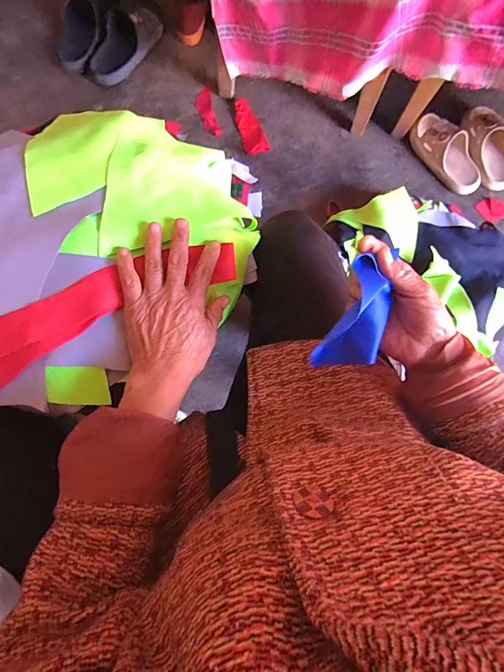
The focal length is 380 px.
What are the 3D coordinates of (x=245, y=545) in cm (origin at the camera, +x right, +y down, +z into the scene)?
(-0.4, 12.0, 21.8)

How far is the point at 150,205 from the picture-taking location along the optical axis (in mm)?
400

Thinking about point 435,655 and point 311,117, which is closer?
point 435,655

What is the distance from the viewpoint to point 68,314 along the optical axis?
0.370m

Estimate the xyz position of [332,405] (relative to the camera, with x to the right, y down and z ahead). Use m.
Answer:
(0.083, 0.071, 0.392)

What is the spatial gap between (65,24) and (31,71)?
150mm

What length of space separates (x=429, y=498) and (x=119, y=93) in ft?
3.752

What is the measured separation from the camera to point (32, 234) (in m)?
0.377

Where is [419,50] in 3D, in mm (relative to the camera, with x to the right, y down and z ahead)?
(290, -493, 659)

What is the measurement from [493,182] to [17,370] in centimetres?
107.0

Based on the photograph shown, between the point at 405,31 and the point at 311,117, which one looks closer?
the point at 405,31

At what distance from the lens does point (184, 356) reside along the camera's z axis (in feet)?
1.194

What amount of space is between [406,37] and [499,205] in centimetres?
47.8

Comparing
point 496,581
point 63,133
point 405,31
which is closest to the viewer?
point 496,581

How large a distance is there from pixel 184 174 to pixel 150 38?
81.8cm

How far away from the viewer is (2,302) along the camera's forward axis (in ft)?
1.217

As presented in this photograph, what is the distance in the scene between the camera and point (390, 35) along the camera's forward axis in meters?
0.631

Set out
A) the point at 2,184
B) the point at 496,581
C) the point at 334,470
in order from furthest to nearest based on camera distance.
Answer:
the point at 2,184 > the point at 334,470 > the point at 496,581

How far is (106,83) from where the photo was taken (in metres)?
0.988

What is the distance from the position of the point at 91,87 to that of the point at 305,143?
572 mm

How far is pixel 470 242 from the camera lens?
833 millimetres

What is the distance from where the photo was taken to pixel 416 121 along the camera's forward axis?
0.937 m
